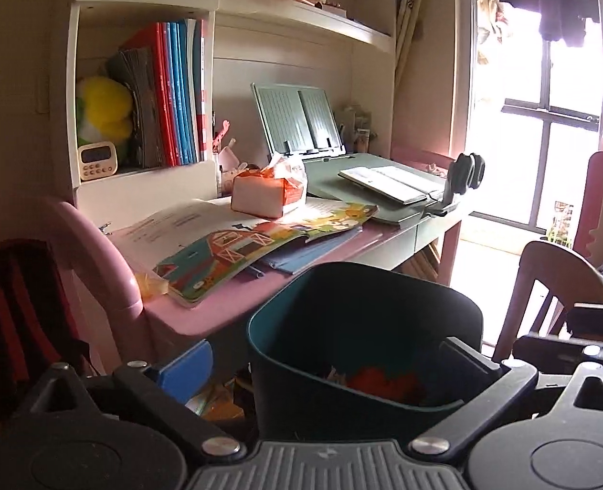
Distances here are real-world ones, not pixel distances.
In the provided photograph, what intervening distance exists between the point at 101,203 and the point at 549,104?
110.92 inches

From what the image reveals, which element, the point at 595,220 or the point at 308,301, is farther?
the point at 595,220

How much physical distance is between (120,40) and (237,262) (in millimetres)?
594

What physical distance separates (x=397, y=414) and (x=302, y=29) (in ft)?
3.711

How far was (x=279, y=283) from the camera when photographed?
0.425m

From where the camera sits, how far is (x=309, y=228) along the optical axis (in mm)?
520

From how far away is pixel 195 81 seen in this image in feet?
2.041

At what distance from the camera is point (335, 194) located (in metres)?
0.700

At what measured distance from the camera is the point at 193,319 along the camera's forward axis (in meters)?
0.348

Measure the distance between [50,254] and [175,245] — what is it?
0.384 m

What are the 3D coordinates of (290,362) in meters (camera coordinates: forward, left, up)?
(0.439, 0.015, -0.150)

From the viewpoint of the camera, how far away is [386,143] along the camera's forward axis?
127.3 centimetres

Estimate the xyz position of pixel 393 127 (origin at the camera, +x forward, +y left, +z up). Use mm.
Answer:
(1300, -349, 458)

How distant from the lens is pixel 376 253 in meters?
0.597

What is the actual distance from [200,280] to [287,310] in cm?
10.7

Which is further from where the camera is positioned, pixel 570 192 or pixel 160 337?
pixel 570 192

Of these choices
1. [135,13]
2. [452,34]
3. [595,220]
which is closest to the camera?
[135,13]

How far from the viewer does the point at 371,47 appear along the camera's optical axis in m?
1.193

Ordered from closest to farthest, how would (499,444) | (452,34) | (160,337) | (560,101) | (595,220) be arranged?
1. (499,444)
2. (160,337)
3. (595,220)
4. (452,34)
5. (560,101)

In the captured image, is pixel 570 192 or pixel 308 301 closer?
pixel 308 301

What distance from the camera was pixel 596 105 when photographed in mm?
1797

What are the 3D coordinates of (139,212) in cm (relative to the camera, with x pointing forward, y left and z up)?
(61.2, 30.0, 6.1)

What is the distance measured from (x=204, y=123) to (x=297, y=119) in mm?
360
